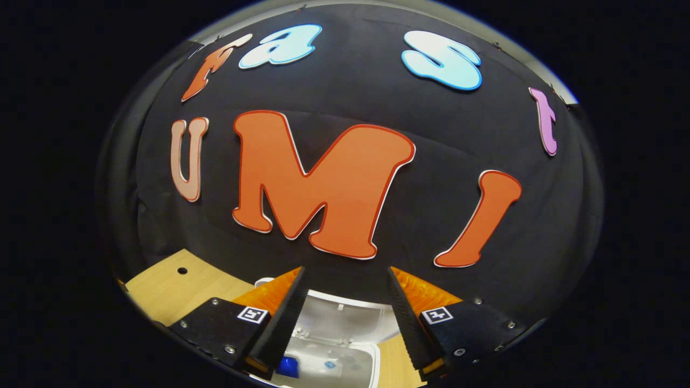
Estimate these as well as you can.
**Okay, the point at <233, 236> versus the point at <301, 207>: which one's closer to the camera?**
point at <301, 207>

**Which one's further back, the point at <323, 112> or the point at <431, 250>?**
point at <431, 250>

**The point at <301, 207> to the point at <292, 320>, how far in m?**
0.248

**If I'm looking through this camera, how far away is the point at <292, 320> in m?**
0.086

